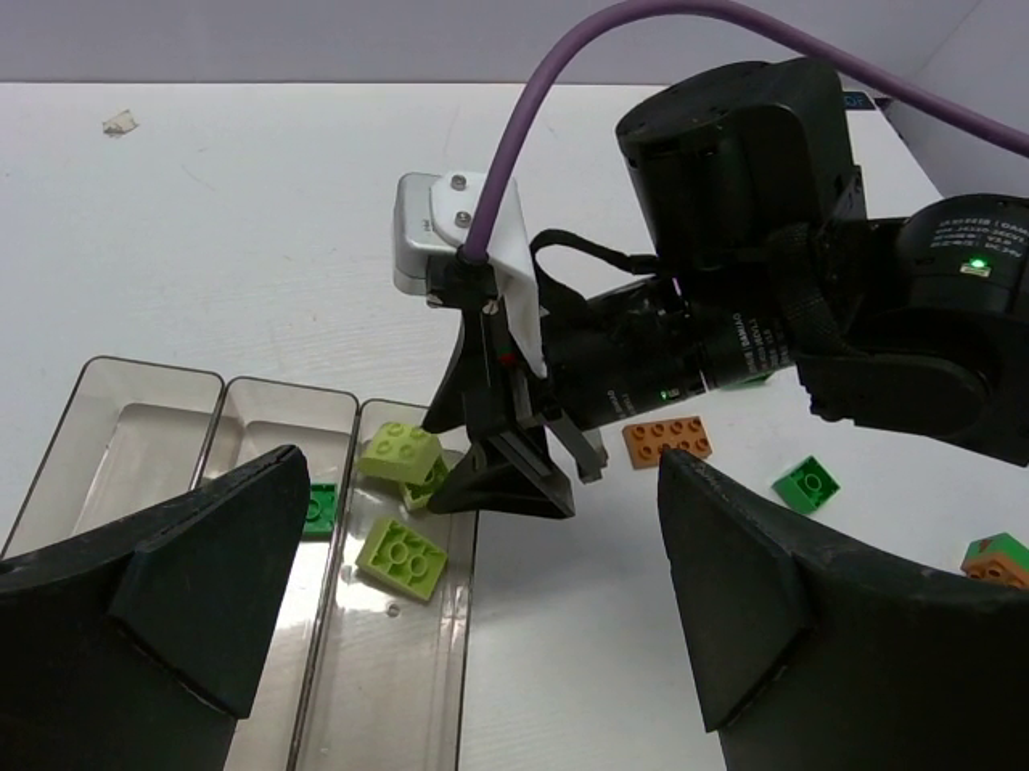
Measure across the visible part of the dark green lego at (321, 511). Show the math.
Real size ~ 3.3 cm
Edges: (317, 535), (326, 483)
Size in the image = sqrt((326 - 317)**2 + (535 - 483)**2) = 53 px
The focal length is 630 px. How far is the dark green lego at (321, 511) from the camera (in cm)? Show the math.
Depth = focal length * real size / size in the image = 630 * 3.3 / 53 = 39.2 cm
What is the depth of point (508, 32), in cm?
58.7
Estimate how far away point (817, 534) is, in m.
0.091
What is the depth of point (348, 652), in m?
0.373
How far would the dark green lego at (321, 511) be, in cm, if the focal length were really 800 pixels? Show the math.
Depth = focal length * real size / size in the image = 800 * 3.3 / 53 = 49.8 cm
